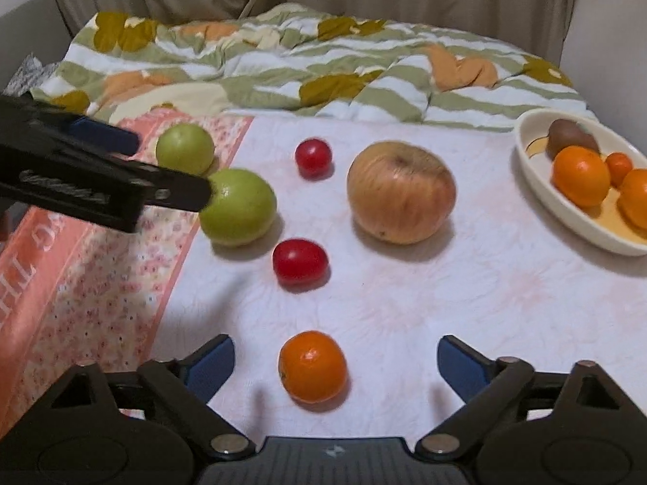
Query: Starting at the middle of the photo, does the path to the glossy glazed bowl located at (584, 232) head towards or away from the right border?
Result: towards
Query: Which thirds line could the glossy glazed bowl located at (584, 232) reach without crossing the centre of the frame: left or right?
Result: right
